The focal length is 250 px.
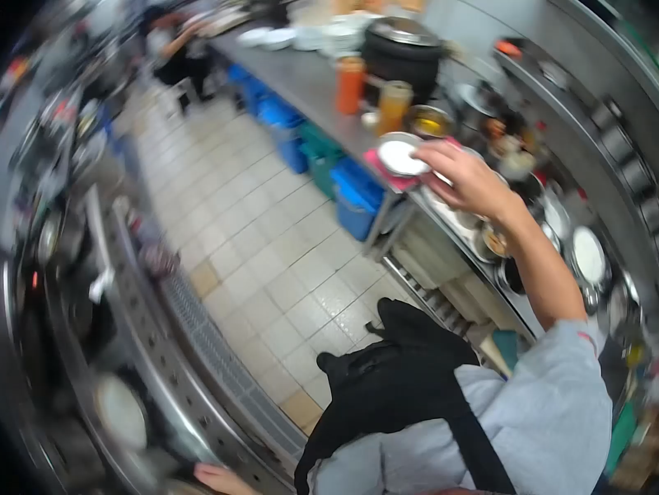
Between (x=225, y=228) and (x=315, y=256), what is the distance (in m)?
0.786

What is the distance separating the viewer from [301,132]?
1.327m

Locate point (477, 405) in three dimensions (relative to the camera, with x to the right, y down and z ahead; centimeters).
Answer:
(14.1, 15.7, 18.2)

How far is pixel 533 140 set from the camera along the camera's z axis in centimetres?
71.1

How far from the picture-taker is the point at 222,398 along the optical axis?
1.378 metres

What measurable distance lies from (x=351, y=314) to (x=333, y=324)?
0.446 ft

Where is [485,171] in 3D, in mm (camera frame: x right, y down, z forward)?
(216, -107, 294)

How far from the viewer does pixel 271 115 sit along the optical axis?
138.5 cm

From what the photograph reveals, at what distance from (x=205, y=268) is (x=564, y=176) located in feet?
7.436

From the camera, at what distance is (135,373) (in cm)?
63.1

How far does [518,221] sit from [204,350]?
1877 mm

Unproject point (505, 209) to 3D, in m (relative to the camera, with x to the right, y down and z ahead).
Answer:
(0.244, -0.054, 0.289)

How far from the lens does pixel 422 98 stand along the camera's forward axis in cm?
87.2

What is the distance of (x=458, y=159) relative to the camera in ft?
0.978

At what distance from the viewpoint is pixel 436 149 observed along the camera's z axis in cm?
31.9

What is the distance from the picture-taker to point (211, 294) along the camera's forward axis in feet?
5.636

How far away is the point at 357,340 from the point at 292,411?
654 millimetres
